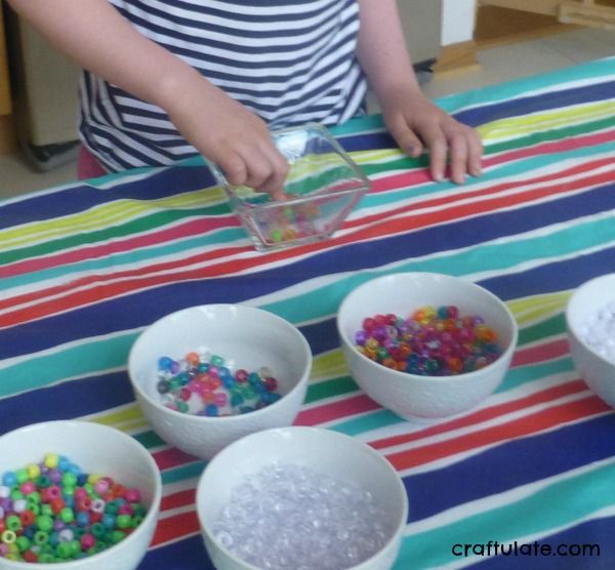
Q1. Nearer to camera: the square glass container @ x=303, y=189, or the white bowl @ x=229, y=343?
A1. Of the square glass container @ x=303, y=189 and the white bowl @ x=229, y=343, the lower depth value goes to the white bowl.

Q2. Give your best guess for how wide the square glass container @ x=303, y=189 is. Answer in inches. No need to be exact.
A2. The breadth of the square glass container @ x=303, y=189 is about 4 in.

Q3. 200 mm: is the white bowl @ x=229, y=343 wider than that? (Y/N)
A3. N

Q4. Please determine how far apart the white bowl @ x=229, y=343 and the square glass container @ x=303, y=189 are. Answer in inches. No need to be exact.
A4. The Euclidean distance from the white bowl @ x=229, y=343 to the square glass container @ x=303, y=189 measures 9 in.

